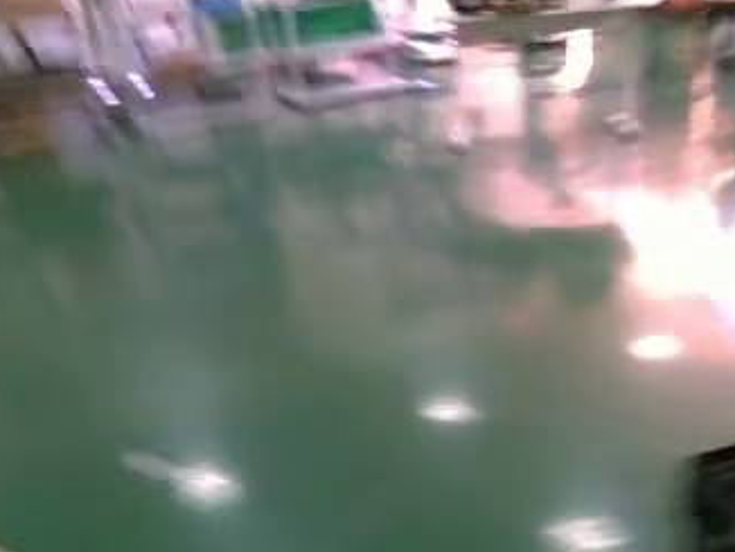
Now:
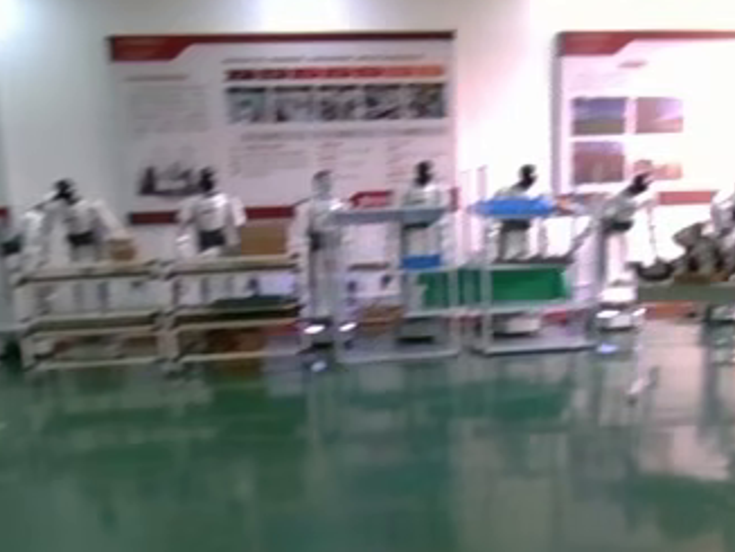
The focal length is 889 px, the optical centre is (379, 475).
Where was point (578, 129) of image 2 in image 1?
out of view
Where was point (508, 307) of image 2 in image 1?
[316, 47]
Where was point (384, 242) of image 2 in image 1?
out of view
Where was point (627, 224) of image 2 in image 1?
out of view
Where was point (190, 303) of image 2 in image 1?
out of view
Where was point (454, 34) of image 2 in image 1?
out of view
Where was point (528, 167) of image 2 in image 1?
out of view
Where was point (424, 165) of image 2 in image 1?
out of view
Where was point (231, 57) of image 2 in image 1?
out of view
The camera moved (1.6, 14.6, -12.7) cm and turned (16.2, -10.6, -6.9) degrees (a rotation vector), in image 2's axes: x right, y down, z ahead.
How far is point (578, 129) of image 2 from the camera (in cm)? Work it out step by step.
In image 1: out of view, so can't triangulate
Depth by eye ≈ 690.6 cm
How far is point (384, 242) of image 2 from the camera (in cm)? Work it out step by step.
In image 1: out of view, so can't triangulate
Depth by eye ≈ 673.6 cm
